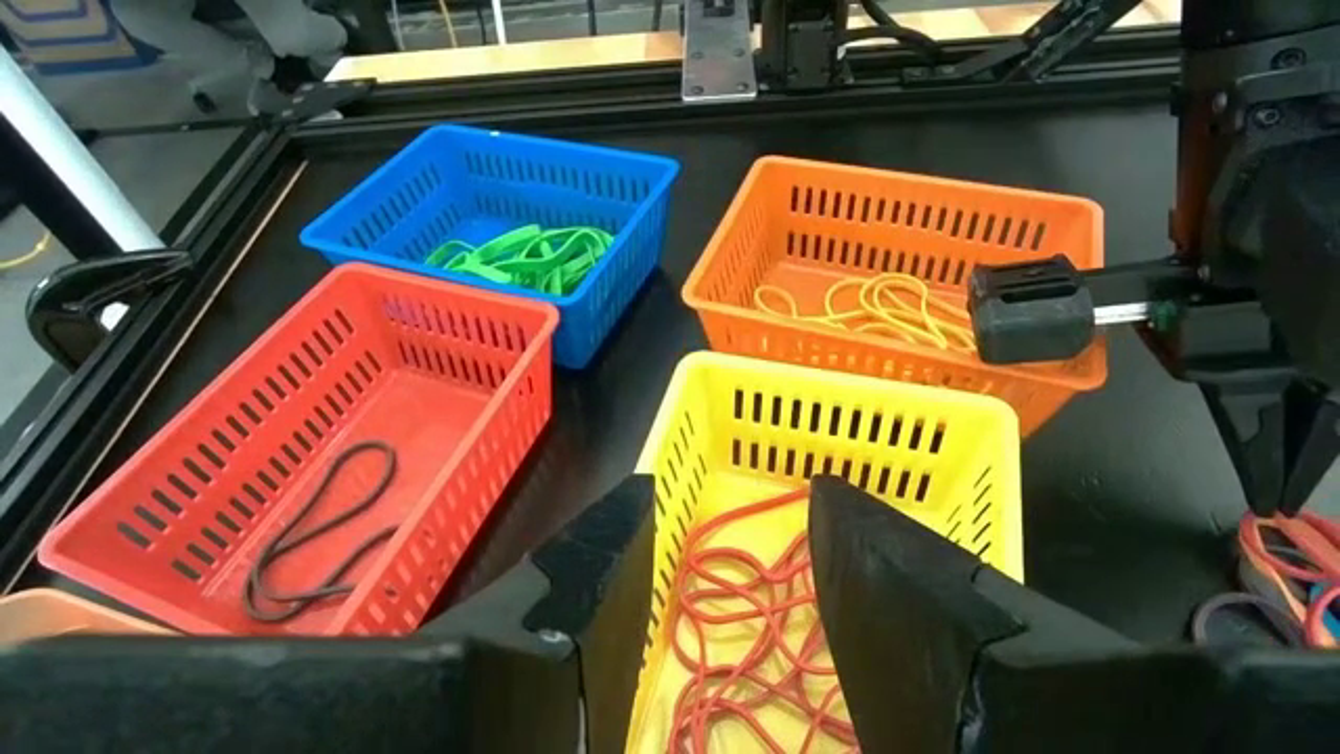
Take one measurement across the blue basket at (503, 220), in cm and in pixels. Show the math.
Physical size ≈ 15.3 cm
Edges: (389, 159), (648, 278)
Size in pixels = √((648 - 389)² + (278 - 159)²) = 285 px
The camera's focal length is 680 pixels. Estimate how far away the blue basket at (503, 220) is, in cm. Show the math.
Depth = focal length × physical size / size in pixels = 680 × 15.3 / 285 = 36.5 cm
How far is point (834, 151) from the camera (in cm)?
43.0
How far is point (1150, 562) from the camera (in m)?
0.238
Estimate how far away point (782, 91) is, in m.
0.464
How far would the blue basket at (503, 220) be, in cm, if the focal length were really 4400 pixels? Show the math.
Depth = focal length × physical size / size in pixels = 4400 × 15.3 / 285 = 236.2 cm
